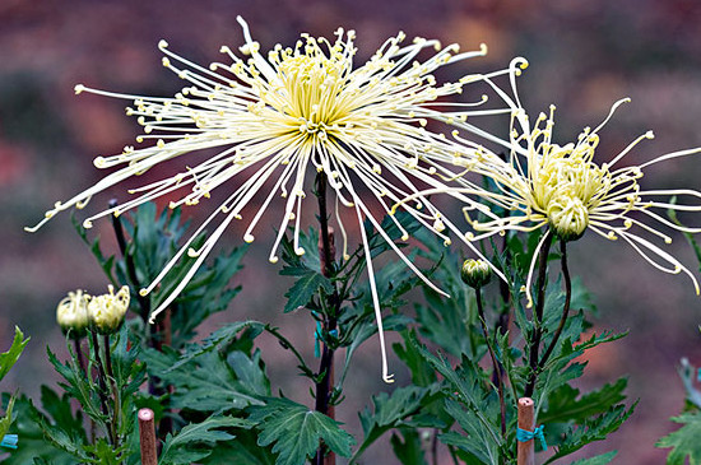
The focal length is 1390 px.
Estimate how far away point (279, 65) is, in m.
0.585
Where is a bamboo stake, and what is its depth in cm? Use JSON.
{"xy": [147, 437], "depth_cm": 54.5}
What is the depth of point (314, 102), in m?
0.582
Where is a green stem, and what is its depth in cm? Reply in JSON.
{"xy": [538, 314], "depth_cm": 54.0}
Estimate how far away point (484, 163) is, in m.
0.575
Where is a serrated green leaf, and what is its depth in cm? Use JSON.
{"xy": [468, 395], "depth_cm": 56.9}
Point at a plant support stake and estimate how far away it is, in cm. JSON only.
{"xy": [528, 426], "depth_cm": 54.3}
